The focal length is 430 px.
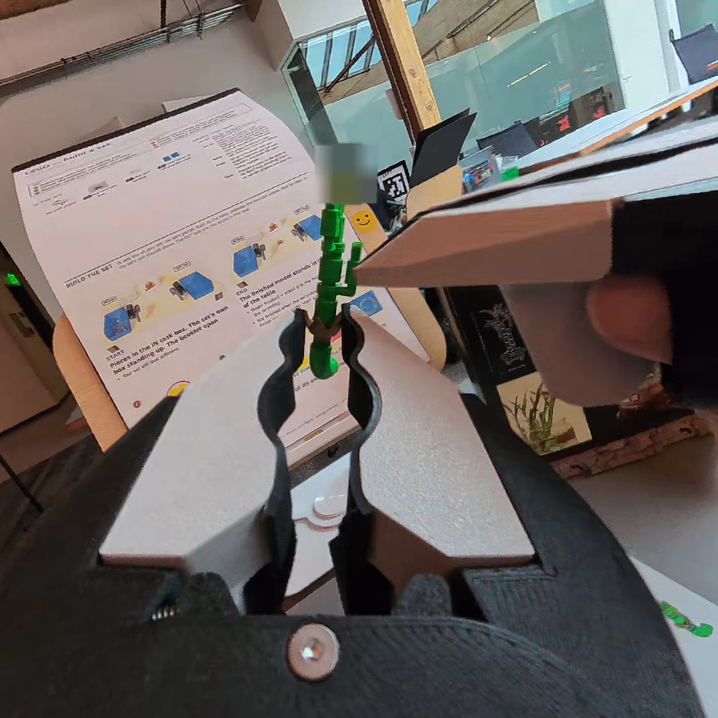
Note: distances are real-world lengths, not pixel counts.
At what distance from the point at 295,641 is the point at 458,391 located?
0.206 ft

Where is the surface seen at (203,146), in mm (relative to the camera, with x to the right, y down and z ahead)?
(-169, -226, 443)

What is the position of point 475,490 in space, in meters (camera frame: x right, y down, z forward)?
(0.019, 0.022, 0.076)

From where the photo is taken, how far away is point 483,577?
0.064m

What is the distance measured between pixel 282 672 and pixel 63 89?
492.8 centimetres

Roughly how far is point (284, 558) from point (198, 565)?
438 mm

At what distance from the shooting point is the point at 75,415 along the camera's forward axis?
1.422 meters

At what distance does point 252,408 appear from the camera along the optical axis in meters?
0.090

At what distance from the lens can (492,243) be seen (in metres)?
0.100

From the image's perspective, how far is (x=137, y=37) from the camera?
3.408 m

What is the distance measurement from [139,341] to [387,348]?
34.4cm

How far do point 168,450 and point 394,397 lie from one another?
0.047 metres

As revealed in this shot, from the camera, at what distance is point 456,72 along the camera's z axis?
4.519 metres

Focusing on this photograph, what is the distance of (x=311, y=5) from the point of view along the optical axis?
147.45 inches

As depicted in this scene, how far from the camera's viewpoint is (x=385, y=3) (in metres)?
2.701

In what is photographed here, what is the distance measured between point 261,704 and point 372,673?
0.041 ft

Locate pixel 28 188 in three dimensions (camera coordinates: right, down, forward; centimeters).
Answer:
(-35.4, -18.1, 42.8)

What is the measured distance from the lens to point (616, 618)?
60 millimetres
